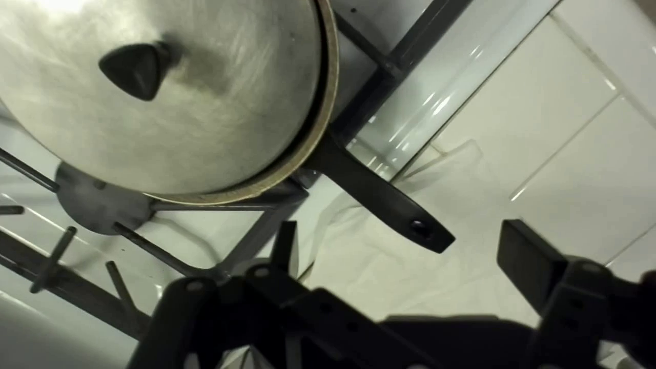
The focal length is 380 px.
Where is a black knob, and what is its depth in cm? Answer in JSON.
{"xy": [136, 69], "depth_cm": 14.2}
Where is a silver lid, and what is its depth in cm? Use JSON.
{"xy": [221, 117], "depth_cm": 18.5}
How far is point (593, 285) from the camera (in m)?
0.104
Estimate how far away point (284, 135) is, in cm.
19.4
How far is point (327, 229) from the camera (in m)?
0.308
